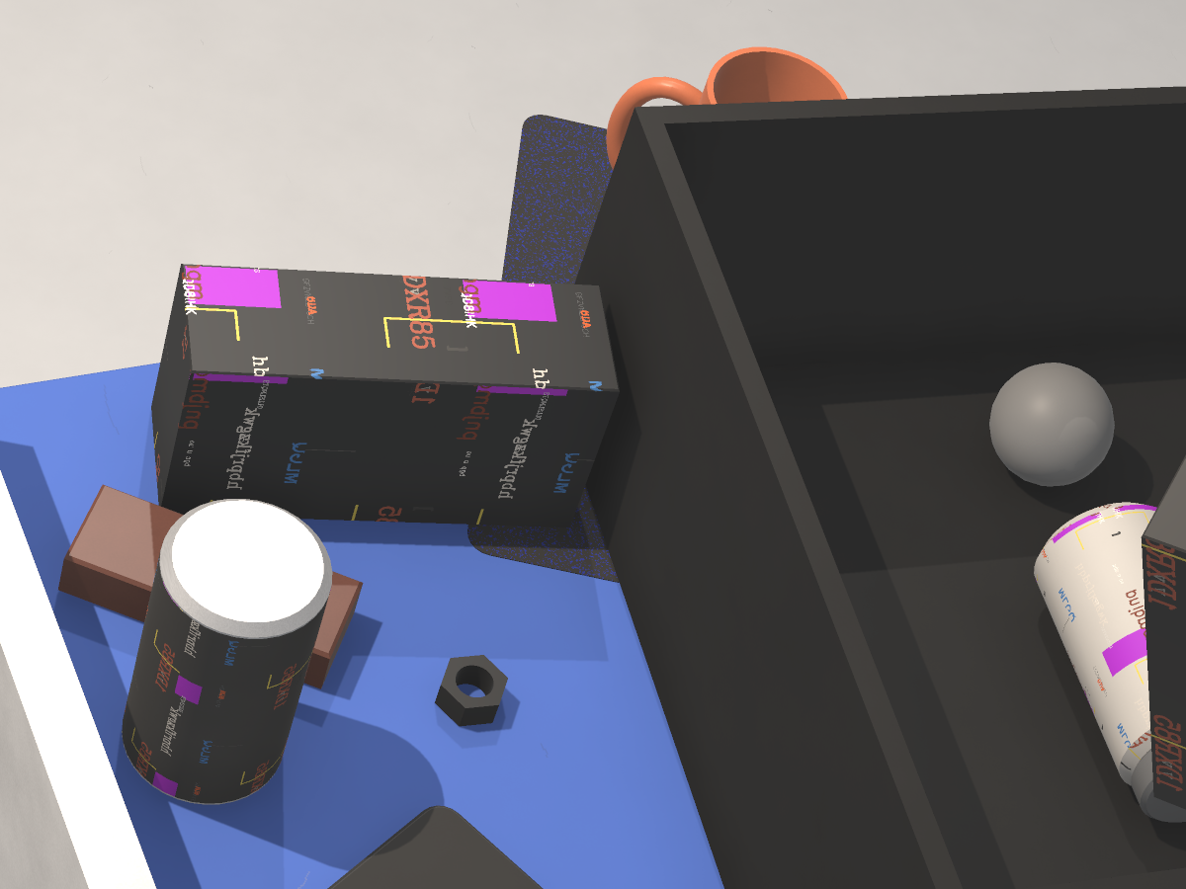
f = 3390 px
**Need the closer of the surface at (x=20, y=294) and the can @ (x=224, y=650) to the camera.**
The can @ (x=224, y=650)

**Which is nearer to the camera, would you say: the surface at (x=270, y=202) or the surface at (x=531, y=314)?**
The surface at (x=531, y=314)

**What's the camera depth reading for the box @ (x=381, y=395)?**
4.6ft

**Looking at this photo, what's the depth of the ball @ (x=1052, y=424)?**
5.0ft

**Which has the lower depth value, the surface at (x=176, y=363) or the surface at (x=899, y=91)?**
The surface at (x=176, y=363)

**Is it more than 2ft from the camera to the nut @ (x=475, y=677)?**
Yes

